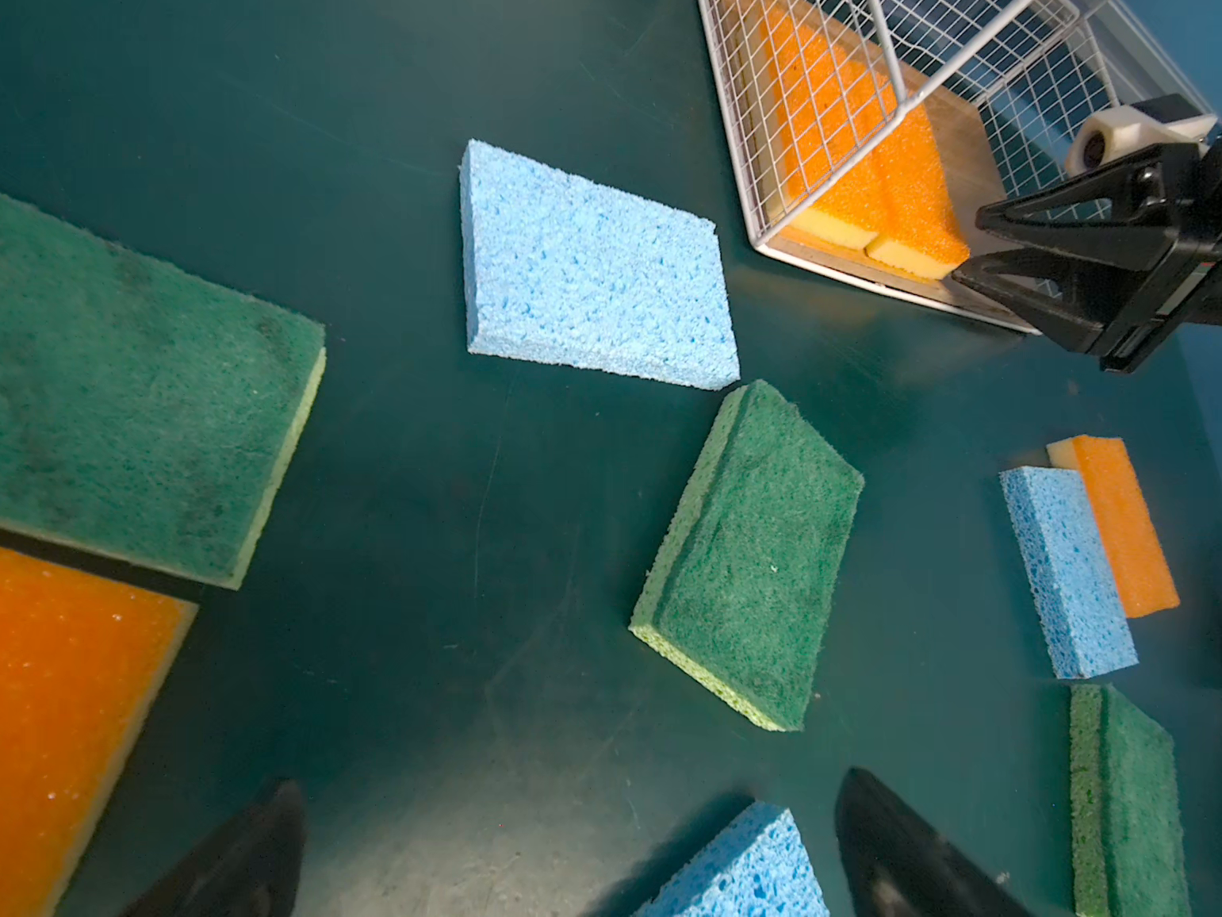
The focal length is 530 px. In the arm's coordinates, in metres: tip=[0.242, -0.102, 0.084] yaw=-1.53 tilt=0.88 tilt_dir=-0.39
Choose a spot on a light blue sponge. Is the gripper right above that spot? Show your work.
Light blue sponge: at (750, 872)
Where the gripper would land: (460, 721)
Offset right in the image ≈ 0.095 m
Offset up in the image ≈ -0.046 m
Image right, in the arm's axes = (cos(yaw), sin(yaw)) = (cos(-1.53), sin(-1.53)) = (0.041, -0.999)
Image up, in the arm's axes = (-sin(yaw), cos(yaw)) = (0.999, 0.041)
Move = offset right × image right + offset up × image up = 0.095 × (0.041, -0.999) + (-0.046) × (0.999, 0.041) = (-0.042, -0.097) m
Goal = tip + move = (0.242, -0.102) + (-0.042, -0.097) = (0.200, -0.199) m
Distance to move = √((-0.042)² + (-0.097)²) = 0.106 m
Lined up (within 0.02 m)? 0.106 ≥ 0.02, so no
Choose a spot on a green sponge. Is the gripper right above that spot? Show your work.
Green sponge: at (734, 604)
Where the gripper would land: (460, 721)
Offset right in the image ≈ 0.090 m
Offset up in the image ≈ 0.032 m
Image right, in the arm's axes = (cos(yaw), sin(yaw)) = (cos(-1.53), sin(-1.53)) = (0.041, -0.999)
Image up, in the arm's axes = (-sin(yaw), cos(yaw)) = (0.999, 0.041)
Move = offset right × image right + offset up × image up = 0.090 × (0.041, -0.999) + 0.032 × (0.999, 0.041) = (0.036, -0.089) m
Goal = tip + move = (0.242, -0.102) + (0.036, -0.089) = (0.278, -0.191) m
Distance to move = √(0.036² + (-0.089)²) = 0.096 m
Lined up (within 0.02 m)? 0.096 ≥ 0.02, so no
